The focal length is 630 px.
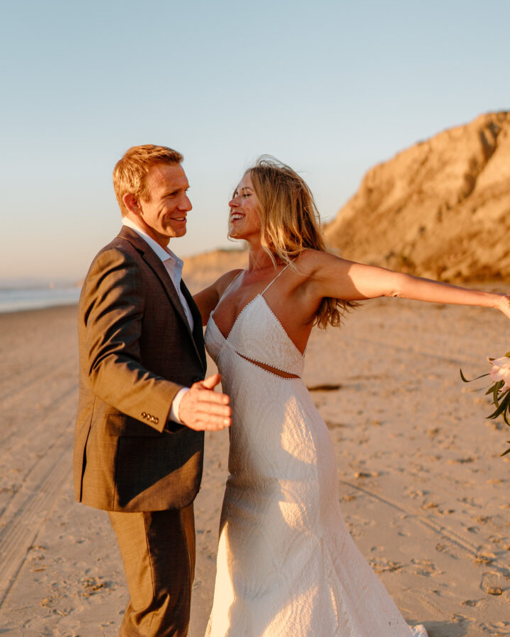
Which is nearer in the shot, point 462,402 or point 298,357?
point 298,357

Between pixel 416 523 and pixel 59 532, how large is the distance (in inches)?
115

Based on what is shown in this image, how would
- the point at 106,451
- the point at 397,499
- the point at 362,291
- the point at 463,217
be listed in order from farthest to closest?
the point at 463,217, the point at 397,499, the point at 362,291, the point at 106,451

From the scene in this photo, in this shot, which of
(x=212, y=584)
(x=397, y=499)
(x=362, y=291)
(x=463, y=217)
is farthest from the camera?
(x=463, y=217)

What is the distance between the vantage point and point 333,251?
3.35 m

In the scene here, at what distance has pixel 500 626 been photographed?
3.58 metres

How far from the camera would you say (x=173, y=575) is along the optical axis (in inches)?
93.9

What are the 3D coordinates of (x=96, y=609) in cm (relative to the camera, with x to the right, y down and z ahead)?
(-99, 183, 394)

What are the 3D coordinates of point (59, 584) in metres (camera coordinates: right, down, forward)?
(-1.33, 1.81, 4.26)

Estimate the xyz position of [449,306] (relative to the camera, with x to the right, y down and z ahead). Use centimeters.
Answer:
(692, -42, 2215)

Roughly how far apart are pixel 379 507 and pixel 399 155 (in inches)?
2099

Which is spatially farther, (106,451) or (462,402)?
(462,402)

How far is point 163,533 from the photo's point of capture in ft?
7.92

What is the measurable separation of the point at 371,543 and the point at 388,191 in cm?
5221

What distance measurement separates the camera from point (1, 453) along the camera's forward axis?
7.51 metres

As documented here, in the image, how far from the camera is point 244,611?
268cm

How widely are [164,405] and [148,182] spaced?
3.38 ft

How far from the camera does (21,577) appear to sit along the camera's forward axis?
14.4 ft

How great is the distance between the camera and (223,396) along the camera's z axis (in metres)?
1.96

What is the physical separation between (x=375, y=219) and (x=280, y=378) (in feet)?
166

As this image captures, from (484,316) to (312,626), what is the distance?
17.0m

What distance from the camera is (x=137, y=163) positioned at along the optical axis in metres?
2.62

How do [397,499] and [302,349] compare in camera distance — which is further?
[397,499]
